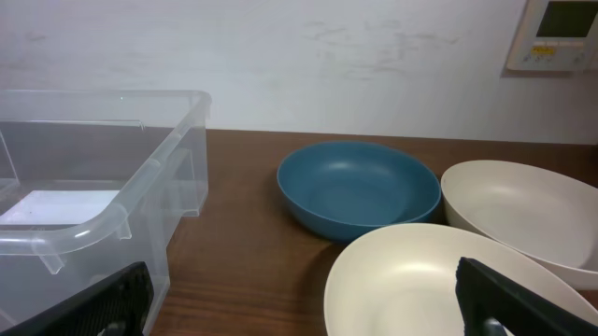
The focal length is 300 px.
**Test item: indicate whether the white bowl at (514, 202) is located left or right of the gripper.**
right

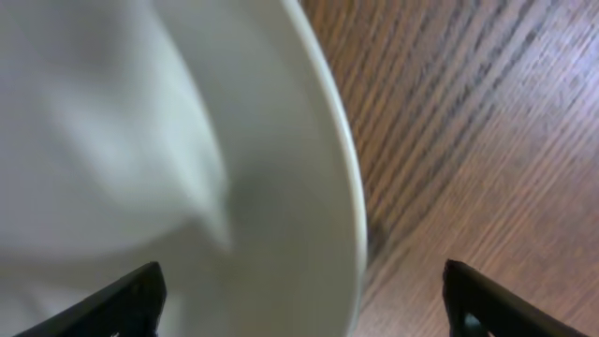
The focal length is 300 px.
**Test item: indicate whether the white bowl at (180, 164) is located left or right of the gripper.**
left

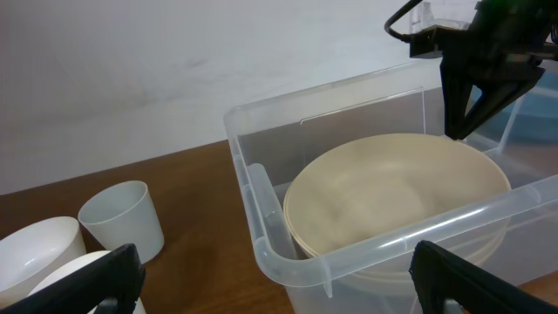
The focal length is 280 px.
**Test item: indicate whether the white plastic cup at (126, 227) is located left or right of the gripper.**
left

